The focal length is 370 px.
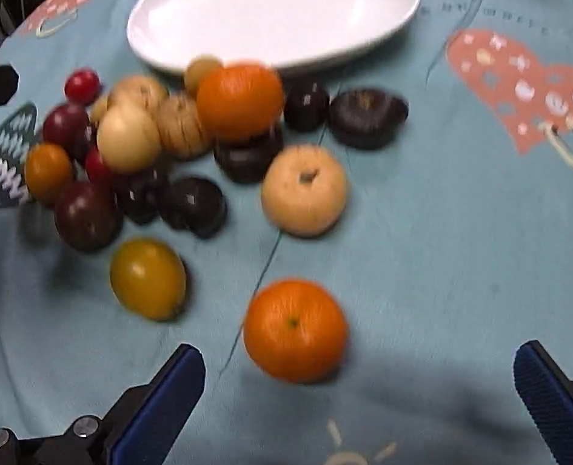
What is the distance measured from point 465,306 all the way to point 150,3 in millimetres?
362

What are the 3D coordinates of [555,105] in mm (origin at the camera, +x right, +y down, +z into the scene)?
(200, -102, 218)

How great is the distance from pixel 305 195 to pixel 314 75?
117 mm

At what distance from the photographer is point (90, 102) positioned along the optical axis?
0.267 metres

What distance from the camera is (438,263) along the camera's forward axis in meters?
0.178

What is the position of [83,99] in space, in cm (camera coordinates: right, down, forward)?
(-17.3, -10.7, 26.2)

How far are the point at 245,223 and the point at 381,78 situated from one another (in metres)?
0.141

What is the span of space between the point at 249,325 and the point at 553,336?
151 mm

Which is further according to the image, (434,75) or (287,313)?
(434,75)

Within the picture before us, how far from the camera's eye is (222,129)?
182 mm

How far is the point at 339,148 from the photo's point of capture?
21.8 cm

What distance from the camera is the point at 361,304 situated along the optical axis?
6.80 inches

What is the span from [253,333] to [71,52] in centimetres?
35.6

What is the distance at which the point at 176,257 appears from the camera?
176mm

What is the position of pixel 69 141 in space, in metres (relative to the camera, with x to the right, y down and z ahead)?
(-0.157, -0.063, 0.228)

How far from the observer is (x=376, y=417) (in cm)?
14.6

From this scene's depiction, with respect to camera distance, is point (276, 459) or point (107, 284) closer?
point (276, 459)

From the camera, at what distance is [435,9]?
0.931ft

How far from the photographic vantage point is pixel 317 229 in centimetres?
18.0

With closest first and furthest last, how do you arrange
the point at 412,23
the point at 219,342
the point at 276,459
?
the point at 276,459 → the point at 219,342 → the point at 412,23

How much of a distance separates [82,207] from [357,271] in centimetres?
15.1

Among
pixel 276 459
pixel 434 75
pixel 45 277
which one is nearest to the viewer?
pixel 276 459
